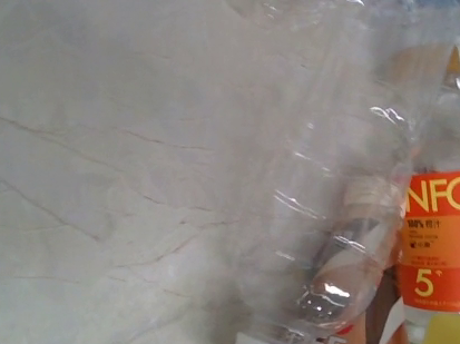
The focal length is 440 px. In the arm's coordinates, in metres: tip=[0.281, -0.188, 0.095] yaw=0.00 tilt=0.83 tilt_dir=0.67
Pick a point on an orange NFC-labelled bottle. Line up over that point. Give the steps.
Orange NFC-labelled bottle: pixel (440, 249)
Going straight down, the gripper lands at: (58, 279)
Offset right in the picture ≈ 0.188 m
Offset up in the picture ≈ -0.004 m
Picture right, in the arm's axes = (cos(yaw), sin(yaw)) = (cos(0.00), sin(0.00)) = (1.000, 0.000)
Picture up, in the arm's axes = (-sin(yaw), cos(yaw)) = (0.000, 1.000)
Move = offset right · picture right + offset up · picture up = 0.188 · (1.000, 0.000) + (-0.004) · (0.000, 1.000) = (0.188, -0.004) m
New position = tip + move = (0.281, -0.188) + (0.188, -0.004) = (0.469, -0.192) m
Distance to move = √(0.188² + (-0.004)²) = 0.188 m
Lined up before the move (within 0.02 m)? 0.188 ≥ 0.02, so no
